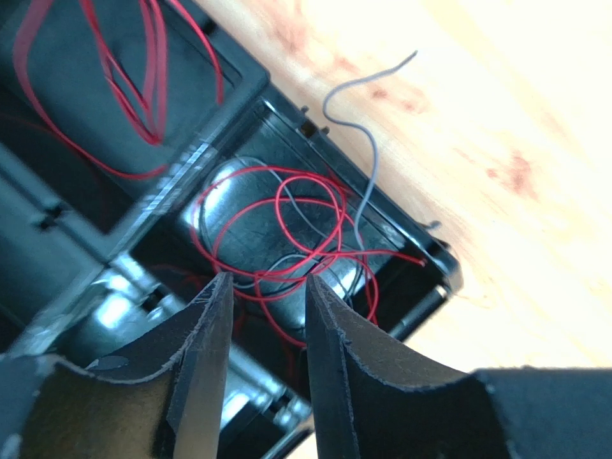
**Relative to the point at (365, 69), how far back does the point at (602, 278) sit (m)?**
0.046 metres

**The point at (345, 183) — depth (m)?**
0.214 metres

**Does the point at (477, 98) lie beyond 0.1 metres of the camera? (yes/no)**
Yes

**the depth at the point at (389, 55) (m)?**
0.276 metres

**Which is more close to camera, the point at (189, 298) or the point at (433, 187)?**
The point at (189, 298)

